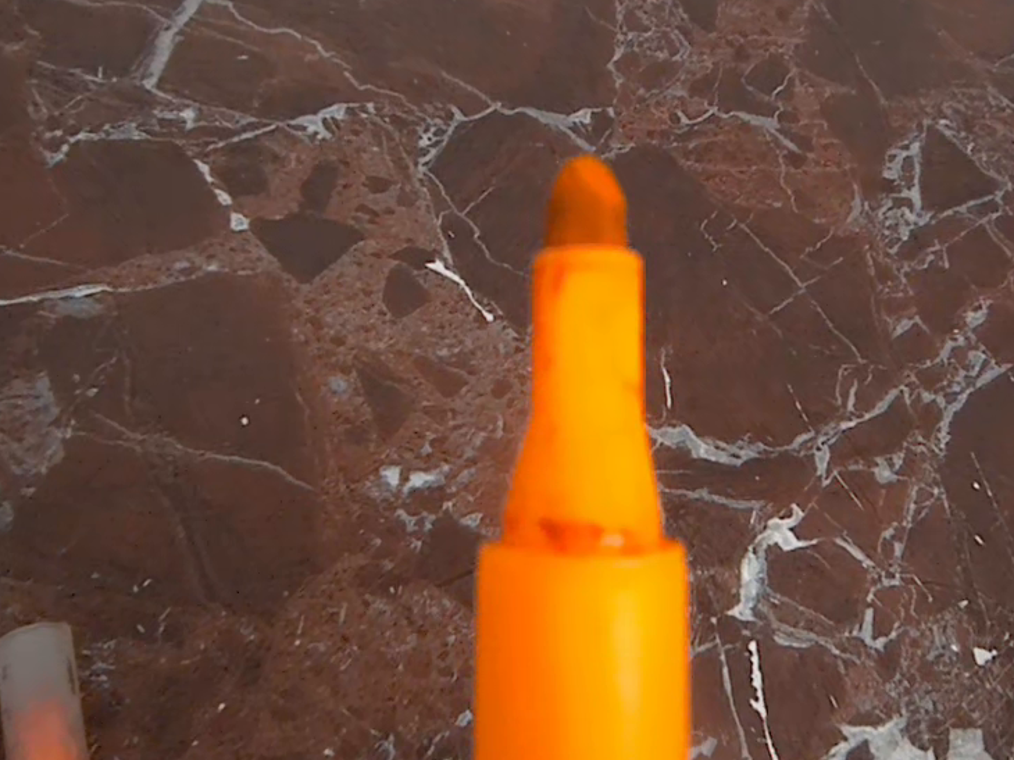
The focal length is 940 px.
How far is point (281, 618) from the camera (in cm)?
23.7
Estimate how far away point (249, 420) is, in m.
0.257
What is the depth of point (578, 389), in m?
0.065
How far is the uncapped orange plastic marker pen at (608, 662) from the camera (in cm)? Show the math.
Physical span ≈ 1.4 cm
Opposite edges: (475, 662), (689, 662)
Span in pixels = 689 - 475 = 214 px
Depth = focal length × physical span / span in pixels = 940 × 1.4 / 214 = 6.1 cm
